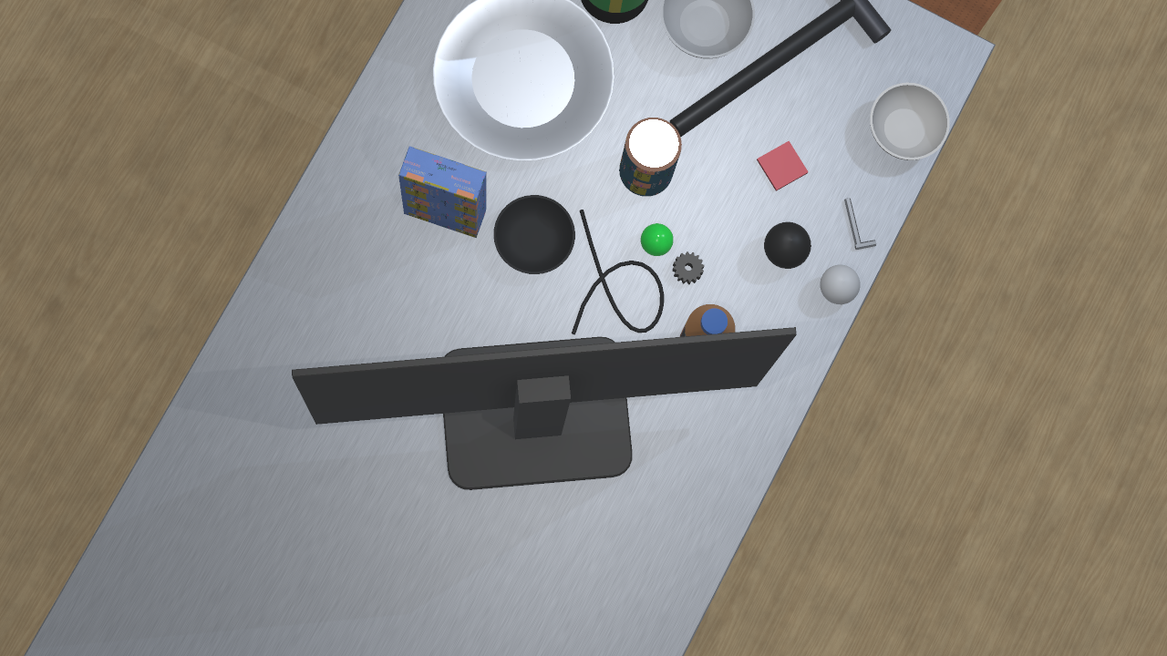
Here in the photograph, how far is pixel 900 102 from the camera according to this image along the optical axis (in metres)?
2.601

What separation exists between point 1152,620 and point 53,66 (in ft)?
6.276

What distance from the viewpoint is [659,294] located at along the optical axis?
254.9 cm

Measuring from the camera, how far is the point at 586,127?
2.563 metres

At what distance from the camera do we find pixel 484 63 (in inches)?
102.00

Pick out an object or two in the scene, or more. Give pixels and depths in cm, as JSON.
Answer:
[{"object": "bowl", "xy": [909, 121], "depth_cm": 260.3}]

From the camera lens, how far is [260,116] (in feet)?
10.861

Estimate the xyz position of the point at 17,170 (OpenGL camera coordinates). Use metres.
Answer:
(-0.880, 0.245, -3.275)

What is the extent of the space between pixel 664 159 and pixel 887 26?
0.366 m

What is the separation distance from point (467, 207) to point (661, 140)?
0.795 feet

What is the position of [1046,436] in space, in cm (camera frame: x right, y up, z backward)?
(71.9, -16.9, -327.1)

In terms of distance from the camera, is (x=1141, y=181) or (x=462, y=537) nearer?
(x=462, y=537)

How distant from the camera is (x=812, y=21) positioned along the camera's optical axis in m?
2.605

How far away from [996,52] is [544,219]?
1142mm

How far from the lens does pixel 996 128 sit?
336.5cm

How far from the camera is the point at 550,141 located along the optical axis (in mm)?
2564

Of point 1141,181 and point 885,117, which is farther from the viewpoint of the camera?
point 1141,181

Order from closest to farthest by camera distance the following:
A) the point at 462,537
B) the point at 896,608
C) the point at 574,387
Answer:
the point at 574,387 < the point at 462,537 < the point at 896,608
